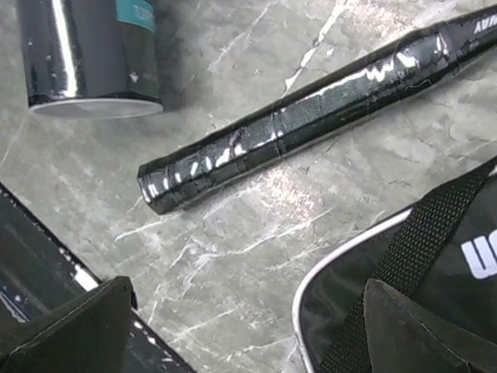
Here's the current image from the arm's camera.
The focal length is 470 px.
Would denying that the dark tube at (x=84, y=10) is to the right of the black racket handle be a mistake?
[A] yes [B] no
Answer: [B] no
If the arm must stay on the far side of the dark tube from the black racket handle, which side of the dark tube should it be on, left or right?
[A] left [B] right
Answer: [A] left
